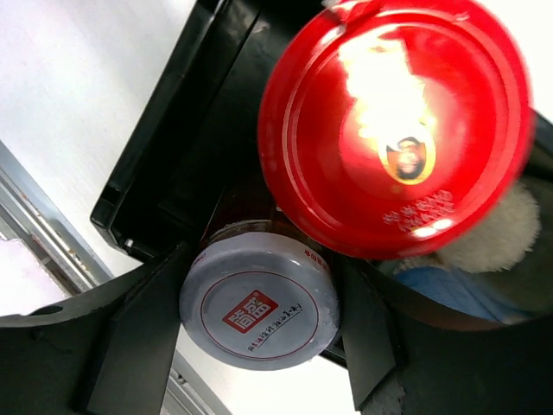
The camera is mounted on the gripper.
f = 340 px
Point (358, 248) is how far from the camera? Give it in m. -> 0.091 meters or so.
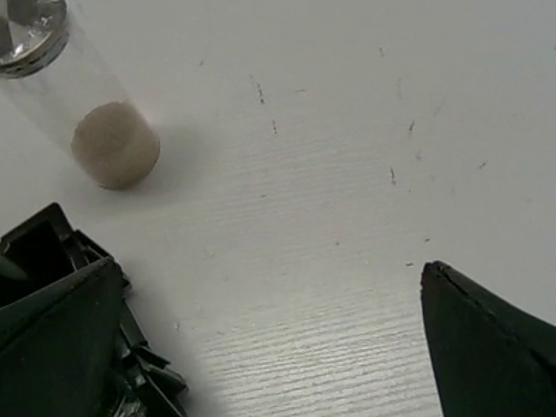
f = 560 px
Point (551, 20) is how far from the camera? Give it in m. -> 0.438 meters or so.
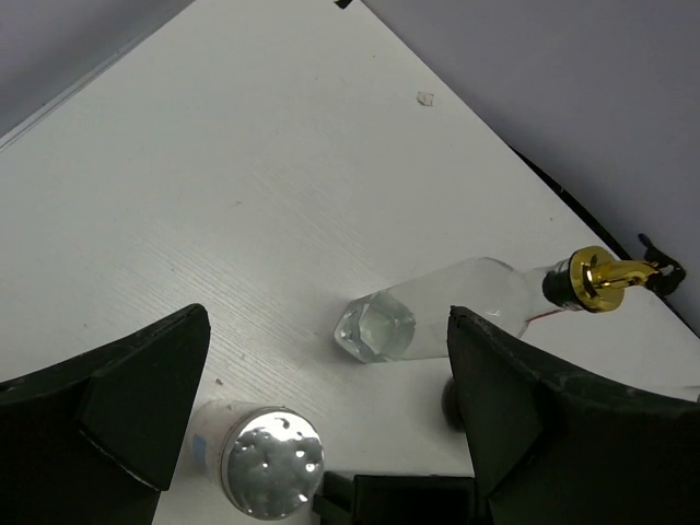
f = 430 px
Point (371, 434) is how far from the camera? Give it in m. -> 0.424 meters or so.
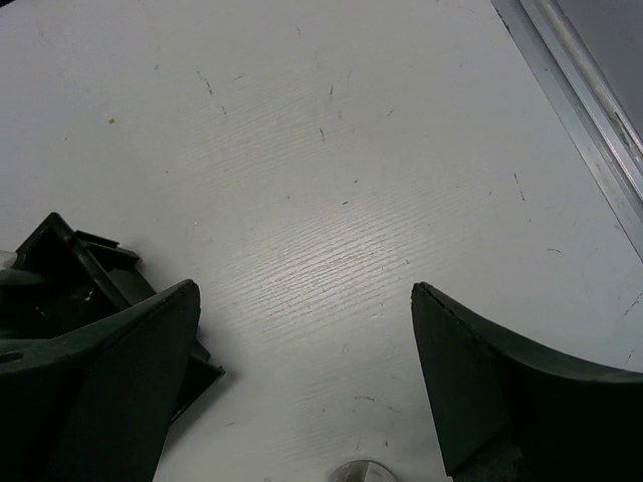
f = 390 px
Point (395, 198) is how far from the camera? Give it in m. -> 0.337 meters or so.
